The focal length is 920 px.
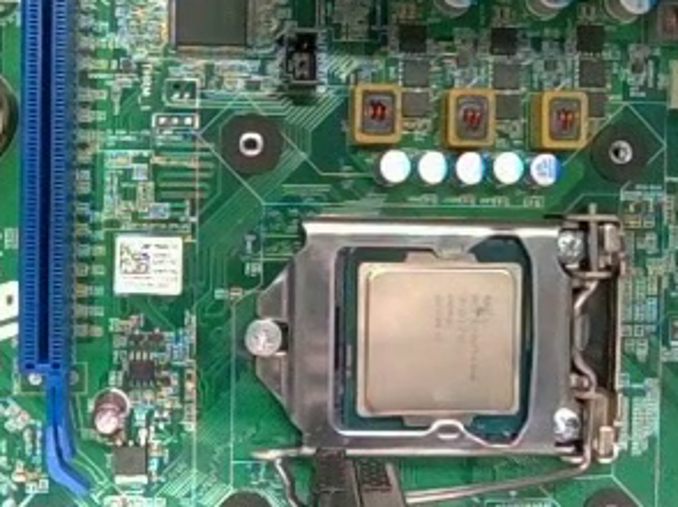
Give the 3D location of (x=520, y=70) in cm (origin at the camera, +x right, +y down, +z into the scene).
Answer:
(3.7, -3.7, 18.6)

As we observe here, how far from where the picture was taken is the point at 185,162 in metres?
0.18

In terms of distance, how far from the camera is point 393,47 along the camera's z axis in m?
0.18

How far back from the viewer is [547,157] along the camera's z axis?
0.18m

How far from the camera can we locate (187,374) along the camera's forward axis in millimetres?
183

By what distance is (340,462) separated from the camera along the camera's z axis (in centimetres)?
16.9

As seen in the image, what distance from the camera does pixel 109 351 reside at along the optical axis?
18.1 cm

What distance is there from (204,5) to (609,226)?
0.09m

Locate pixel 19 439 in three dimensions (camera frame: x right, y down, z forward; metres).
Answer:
(-0.063, 0.037, 0.180)

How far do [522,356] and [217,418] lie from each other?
0.06 meters

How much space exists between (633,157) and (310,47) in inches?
2.81

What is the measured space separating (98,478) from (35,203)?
57 millimetres

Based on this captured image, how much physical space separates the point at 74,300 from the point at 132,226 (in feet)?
0.06

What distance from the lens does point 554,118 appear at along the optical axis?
0.595ft

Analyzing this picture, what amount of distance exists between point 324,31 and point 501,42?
0.119 ft

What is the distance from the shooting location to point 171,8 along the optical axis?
177 mm

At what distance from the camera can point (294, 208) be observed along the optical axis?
183mm

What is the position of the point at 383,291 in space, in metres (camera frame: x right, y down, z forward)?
(0.009, 0.007, 0.179)
